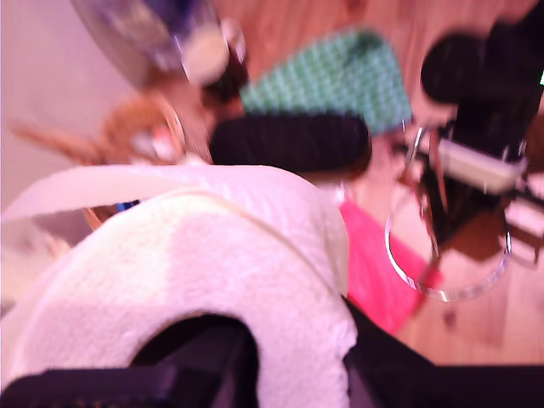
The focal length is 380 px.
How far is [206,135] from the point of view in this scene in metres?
0.597

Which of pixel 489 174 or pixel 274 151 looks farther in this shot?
pixel 274 151

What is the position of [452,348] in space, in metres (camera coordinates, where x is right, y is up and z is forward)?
(0.194, -0.155, 0.429)

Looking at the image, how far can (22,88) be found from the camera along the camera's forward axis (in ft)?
1.869

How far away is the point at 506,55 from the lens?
294mm

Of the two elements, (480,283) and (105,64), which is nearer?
(480,283)

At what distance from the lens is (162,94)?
2.399ft

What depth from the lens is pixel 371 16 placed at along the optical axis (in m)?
0.579

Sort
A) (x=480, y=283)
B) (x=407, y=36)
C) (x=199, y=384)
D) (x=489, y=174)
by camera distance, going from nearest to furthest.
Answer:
(x=199, y=384), (x=489, y=174), (x=480, y=283), (x=407, y=36)

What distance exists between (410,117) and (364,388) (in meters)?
0.488

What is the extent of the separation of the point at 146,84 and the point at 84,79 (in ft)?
0.419

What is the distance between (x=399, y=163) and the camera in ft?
1.660

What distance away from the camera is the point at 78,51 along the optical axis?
0.635 metres

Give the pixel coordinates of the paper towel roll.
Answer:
(178, 280)

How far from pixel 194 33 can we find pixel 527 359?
654 millimetres

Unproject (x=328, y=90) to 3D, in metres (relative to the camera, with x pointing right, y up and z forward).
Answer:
(0.073, 0.170, 0.554)

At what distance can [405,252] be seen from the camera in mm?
474

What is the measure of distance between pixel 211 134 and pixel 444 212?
34.0 centimetres
